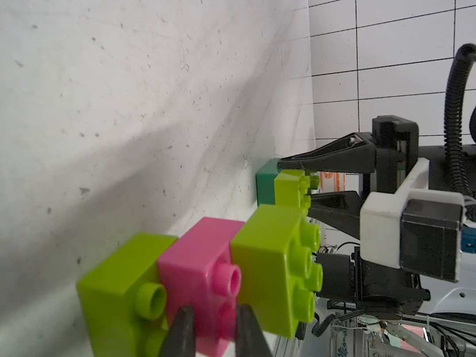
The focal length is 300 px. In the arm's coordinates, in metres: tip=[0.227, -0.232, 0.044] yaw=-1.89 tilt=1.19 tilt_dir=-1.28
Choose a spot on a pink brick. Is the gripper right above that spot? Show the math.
Pink brick: pixel (198, 273)
Going straight down, the gripper lands at: (200, 317)
Error right in the picture ≈ -0.008 m
Error up in the picture ≈ 0.014 m
Picture right, in the arm's axes = (cos(yaw), sin(yaw)) = (cos(-1.89), sin(-1.89)) = (-0.314, -0.949)
Picture up, in the arm's axes = (-sin(yaw), cos(yaw)) = (0.949, -0.314)
Move = error right * picture right + error up * picture up = -0.008 * (-0.314, -0.949) + 0.014 * (0.949, -0.314) = (0.016, 0.003) m
New position = tip + move = (0.227, -0.232) + (0.016, 0.003) = (0.243, -0.229) m
Length of the move = sqrt(0.016^2 + 0.003^2) = 0.016 m
Lined up (within 0.02 m)? 0.016 < 0.02, so yes
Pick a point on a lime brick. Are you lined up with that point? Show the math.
Lime brick: pixel (272, 268)
Going straight down, the gripper lands at: (200, 317)
Error right in the picture ≈ 0.009 m
Error up in the picture ≈ 0.015 m
Picture right, in the arm's axes = (cos(yaw), sin(yaw)) = (cos(-1.89), sin(-1.89)) = (-0.314, -0.949)
Picture up, in the arm's axes = (-sin(yaw), cos(yaw)) = (0.949, -0.314)
Move = error right * picture right + error up * picture up = 0.009 * (-0.314, -0.949) + 0.015 * (0.949, -0.314) = (0.011, -0.013) m
New position = tip + move = (0.227, -0.232) + (0.011, -0.013) = (0.238, -0.245) m
Length of the move = sqrt(0.011^2 + (-0.013)^2) = 0.017 m
Lined up (within 0.02 m)? 0.017 < 0.02, so yes
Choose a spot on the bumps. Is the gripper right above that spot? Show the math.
Bumps: pixel (308, 264)
Going straight down, the gripper lands at: (200, 317)
Error right in the picture ≈ 0.022 m
Error up in the picture ≈ 0.014 m
Picture right, in the arm's axes = (cos(yaw), sin(yaw)) = (cos(-1.89), sin(-1.89)) = (-0.314, -0.949)
Picture up, in the arm's axes = (-sin(yaw), cos(yaw)) = (0.949, -0.314)
Move = error right * picture right + error up * picture up = 0.022 * (-0.314, -0.949) + 0.014 * (0.949, -0.314) = (0.006, -0.025) m
New position = tip + move = (0.227, -0.232) + (0.006, -0.025) = (0.233, -0.257) m
Length of the move = sqrt(0.006^2 + (-0.025)^2) = 0.026 m
Lined up (within 0.02 m)? 0.026 >= 0.02, so no
